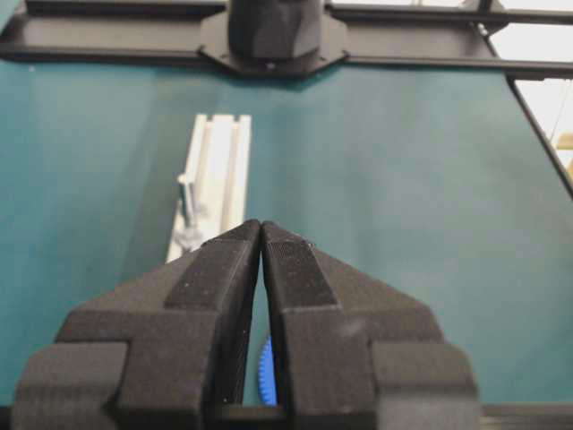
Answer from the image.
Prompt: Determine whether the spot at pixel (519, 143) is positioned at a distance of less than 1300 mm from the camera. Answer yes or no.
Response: yes

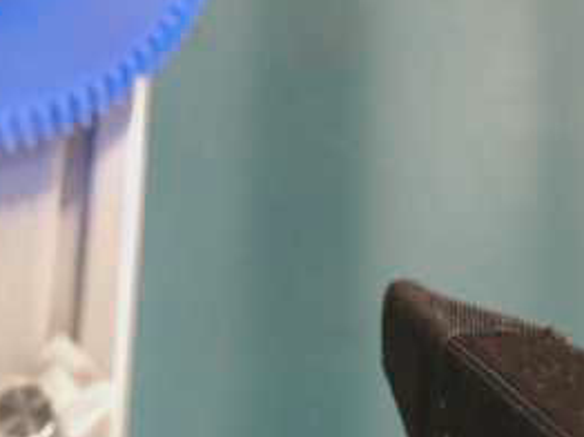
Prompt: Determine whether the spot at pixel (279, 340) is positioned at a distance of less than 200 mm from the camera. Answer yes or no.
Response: no

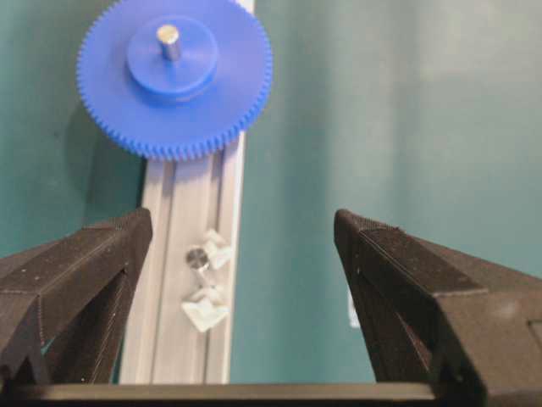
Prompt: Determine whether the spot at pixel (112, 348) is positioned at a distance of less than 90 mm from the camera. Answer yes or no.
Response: no

